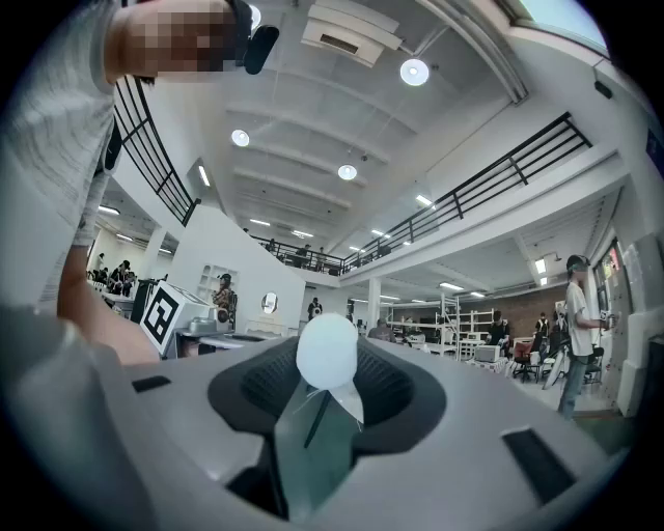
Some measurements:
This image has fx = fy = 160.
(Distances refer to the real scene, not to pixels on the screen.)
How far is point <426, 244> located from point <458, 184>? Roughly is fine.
About 5 feet, straight-line.
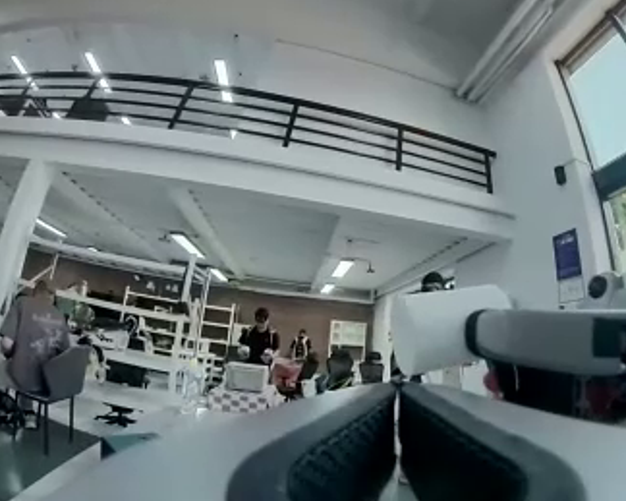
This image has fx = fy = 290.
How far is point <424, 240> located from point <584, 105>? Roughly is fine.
About 9 feet, straight-line.
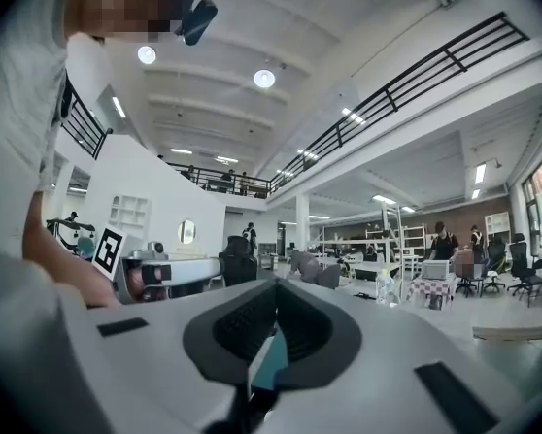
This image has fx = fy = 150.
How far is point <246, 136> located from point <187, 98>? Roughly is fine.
About 10 feet, straight-line.
